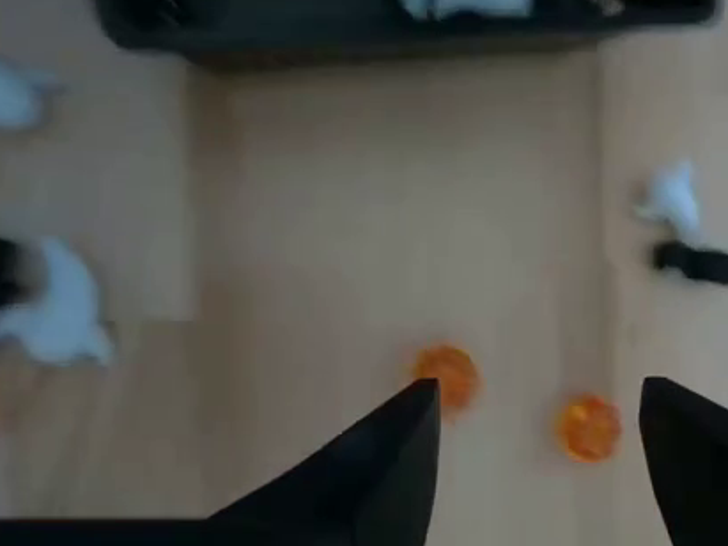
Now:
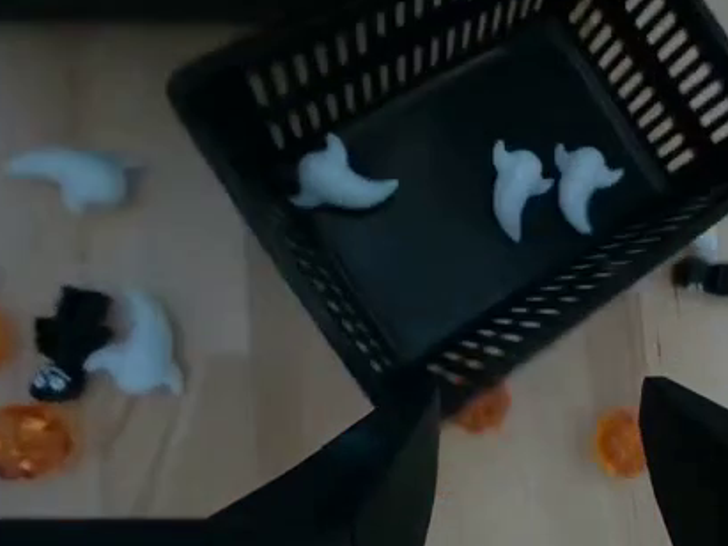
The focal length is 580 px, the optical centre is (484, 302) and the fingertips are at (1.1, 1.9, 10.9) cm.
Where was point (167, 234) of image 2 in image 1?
[92, 172]
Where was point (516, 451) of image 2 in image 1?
[479, 434]
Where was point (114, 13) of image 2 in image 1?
out of view
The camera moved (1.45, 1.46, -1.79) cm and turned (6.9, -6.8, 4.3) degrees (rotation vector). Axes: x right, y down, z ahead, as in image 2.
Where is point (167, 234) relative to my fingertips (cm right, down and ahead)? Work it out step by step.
Match in image 1: (92, 172)
Lens distortion: small
Without the rotation = (92, 172) rotated by (-6.9, 6.8, -4.3) degrees = (185, 275)
Parallax in y = 275 - 234 = 41 px
Pixels from centre = 275 - 302 = -27 px
Depth = (focal length * move down - pixels from centre * move ahead) / parallax = (580 * 1.46 - (-27) * (-1.79)) / 41 = (846.8 - 48.33) / 41 = 798.47 / 41 = 19.5 cm
Right of the camera = (x - centre x) * depth / focal length = (167 - 484) * 19.5 / 580 = -10.7 cm
Down from the camera = (y - centre y) * depth / focal length = (234 - 302) * 19.5 / 580 = -2.3 cm
Offset = (right, down, depth) - fingertips = (-10.7, -2.3, 19.5) - (1.1, 1.9, 10.9) = (-11.8, -4.2, 8.6) cm
Between the fingers? no
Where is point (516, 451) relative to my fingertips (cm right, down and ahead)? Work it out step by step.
Match in image 1: (479, 434)
Lens distortion: small
Without the rotation = (479, 434) rotated by (-6.9, 6.8, -4.3) degrees = (562, 509)
Parallax in y = 509 - 451 = 58 px
Pixels from centre = 509 - 302 = 207 px
Depth = (focal length * move down - pixels from centre * move ahead) / parallax = (580 * 1.46 - 207 * (-1.79)) / 58 = (846.8 - (-370.53)) / 58 = 1217.33 / 58 = 21.0 cm
Right of the camera = (x - centre x) * depth / focal length = (516 - 484) * 21.0 / 580 = 1.2 cm
Down from the camera = (y - centre y) * depth / focal length = (451 - 302) * 21.0 / 580 = 5.4 cm
Offset = (right, down, depth) - fingertips = (1.2, 5.4, 21.0) - (1.1, 1.9, 10.9) = (0.1, 3.5, 10.1) cm
Between the fingers? no
